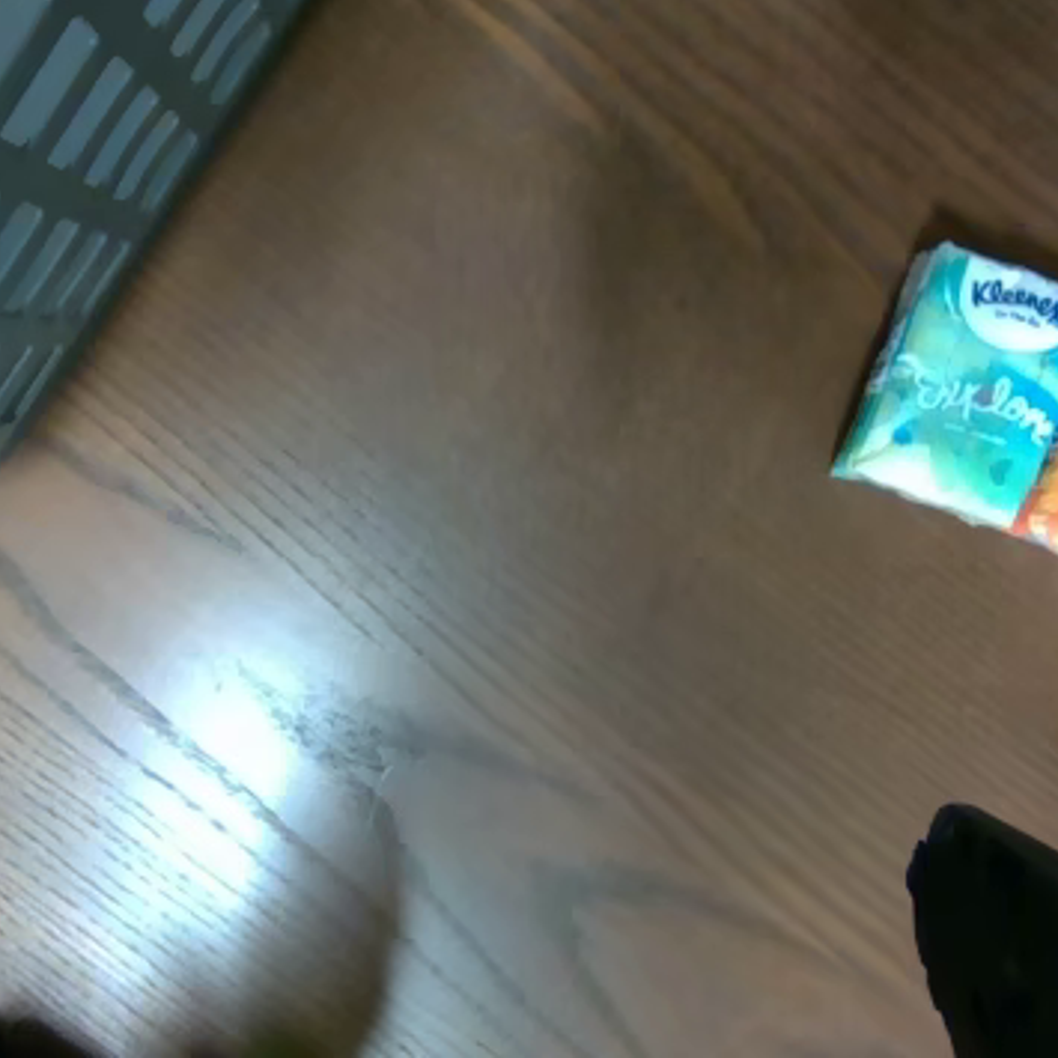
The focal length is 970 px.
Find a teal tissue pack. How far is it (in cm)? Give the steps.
Location: (996, 329)
Edge pixels: (929, 502), (1014, 267)
Span in pixels = √((1014 - 929)² + (502 - 267)²) = 250 px
Actual span ≈ 7.3 cm
Distance from the camera = focal length × actual span / span in pixels = 970 × 7.3 / 250 = 28.3 cm
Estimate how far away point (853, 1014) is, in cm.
33.6
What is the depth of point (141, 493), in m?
0.333
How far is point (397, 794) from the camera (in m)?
0.338
